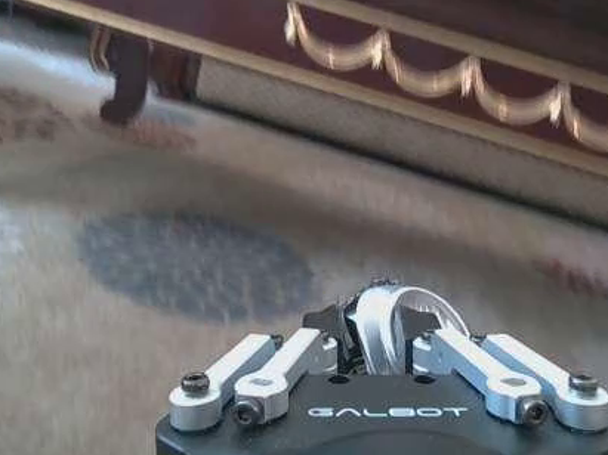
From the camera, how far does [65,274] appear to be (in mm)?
750

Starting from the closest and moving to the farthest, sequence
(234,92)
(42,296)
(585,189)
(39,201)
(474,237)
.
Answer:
(42,296)
(39,201)
(474,237)
(585,189)
(234,92)

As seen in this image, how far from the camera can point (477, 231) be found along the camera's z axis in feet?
4.811

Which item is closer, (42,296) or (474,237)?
(42,296)

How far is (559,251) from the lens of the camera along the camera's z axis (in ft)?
4.827

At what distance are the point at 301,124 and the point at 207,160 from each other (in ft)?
1.830

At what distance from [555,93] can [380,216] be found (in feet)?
2.408

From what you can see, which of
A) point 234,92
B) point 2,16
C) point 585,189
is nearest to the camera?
point 585,189

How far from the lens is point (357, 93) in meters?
0.694

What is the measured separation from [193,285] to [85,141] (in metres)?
0.654

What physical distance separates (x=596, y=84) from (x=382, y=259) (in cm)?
54.4

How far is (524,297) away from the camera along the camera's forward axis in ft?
3.593

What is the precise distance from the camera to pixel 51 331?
2.084 feet

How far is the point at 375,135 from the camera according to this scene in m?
1.855

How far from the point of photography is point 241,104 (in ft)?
6.326

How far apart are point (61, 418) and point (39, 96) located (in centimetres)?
125.8

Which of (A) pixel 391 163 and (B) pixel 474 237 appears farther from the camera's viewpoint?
(A) pixel 391 163

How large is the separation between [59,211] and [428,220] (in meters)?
0.861

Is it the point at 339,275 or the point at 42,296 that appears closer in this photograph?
the point at 42,296

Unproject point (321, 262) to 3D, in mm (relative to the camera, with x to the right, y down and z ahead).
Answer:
(32, 59, 1008)

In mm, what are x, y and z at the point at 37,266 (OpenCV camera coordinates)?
(-334, 48, 753)

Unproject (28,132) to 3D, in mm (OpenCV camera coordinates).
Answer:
(-583, -204, 1250)

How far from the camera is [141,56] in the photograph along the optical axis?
4.740 feet
